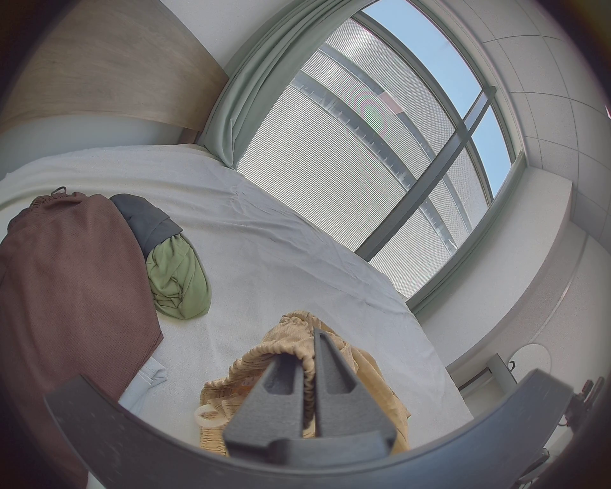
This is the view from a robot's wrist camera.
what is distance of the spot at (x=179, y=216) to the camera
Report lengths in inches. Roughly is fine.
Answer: 13 in.
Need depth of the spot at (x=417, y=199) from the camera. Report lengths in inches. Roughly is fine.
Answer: 48 in.
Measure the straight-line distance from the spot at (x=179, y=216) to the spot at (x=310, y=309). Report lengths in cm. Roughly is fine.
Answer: 39 cm.
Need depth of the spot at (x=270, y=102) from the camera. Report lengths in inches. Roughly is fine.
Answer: 31 in.
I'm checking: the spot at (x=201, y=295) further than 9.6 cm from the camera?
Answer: Yes.
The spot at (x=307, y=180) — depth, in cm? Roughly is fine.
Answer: 116 cm.
